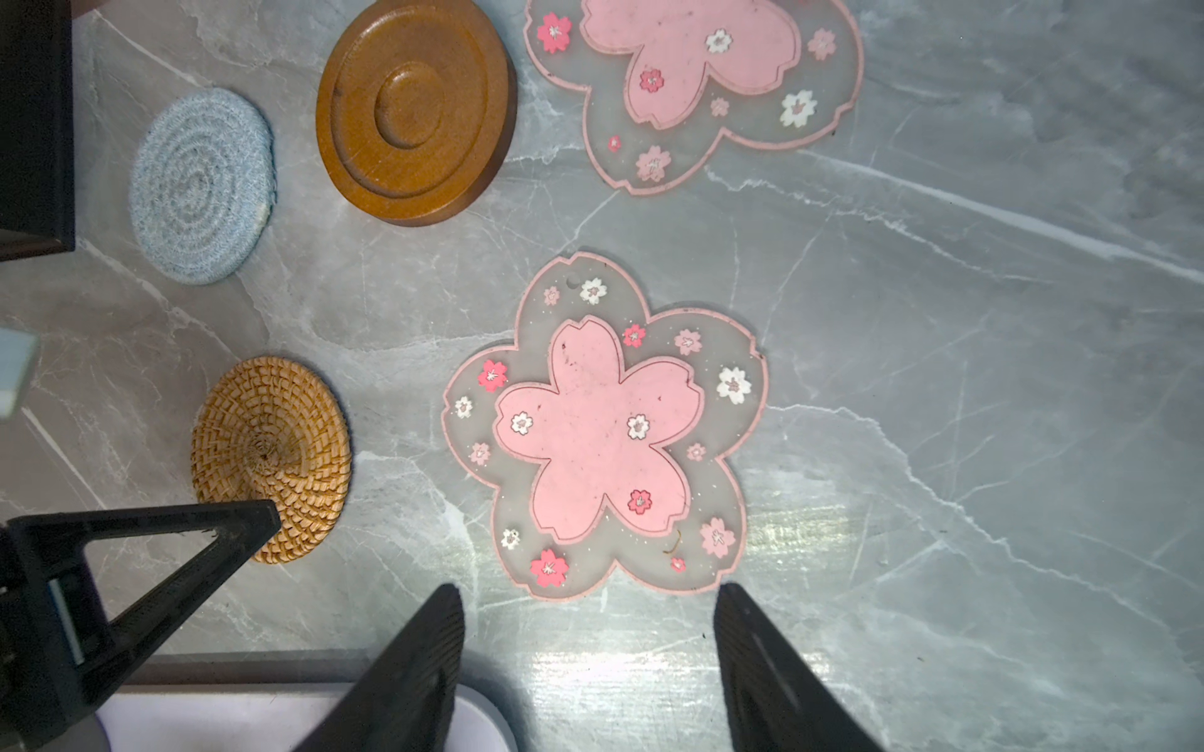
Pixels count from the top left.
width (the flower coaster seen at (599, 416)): 143 millimetres
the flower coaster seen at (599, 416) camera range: 201 millimetres
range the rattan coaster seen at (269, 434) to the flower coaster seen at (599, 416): 190 millimetres
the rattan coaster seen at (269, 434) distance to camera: 238 millimetres
